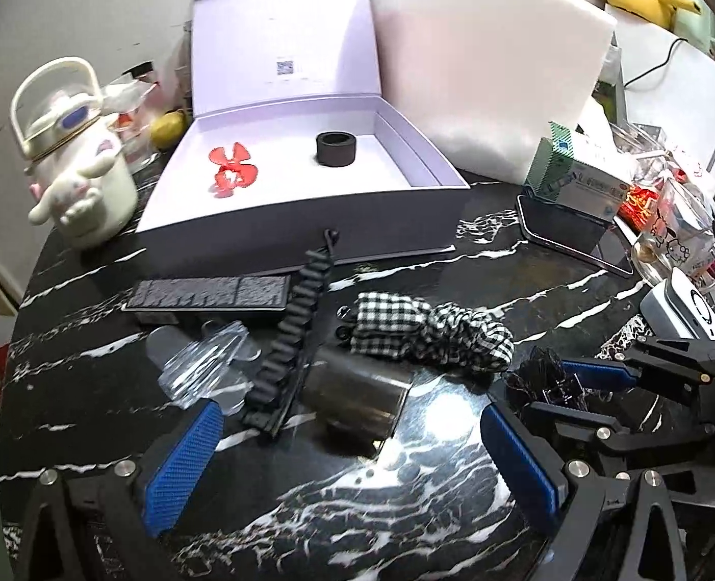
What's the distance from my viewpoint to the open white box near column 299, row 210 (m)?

approx. 0.18 meters

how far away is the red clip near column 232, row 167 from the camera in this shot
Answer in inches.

approx. 11 inches

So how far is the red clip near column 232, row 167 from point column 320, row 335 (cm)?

approx. 19 centimeters

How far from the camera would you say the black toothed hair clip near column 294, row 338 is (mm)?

approx. 153 millimeters

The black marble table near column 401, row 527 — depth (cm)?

approx. 12 centimeters

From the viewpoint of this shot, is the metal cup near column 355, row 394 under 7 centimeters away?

nope

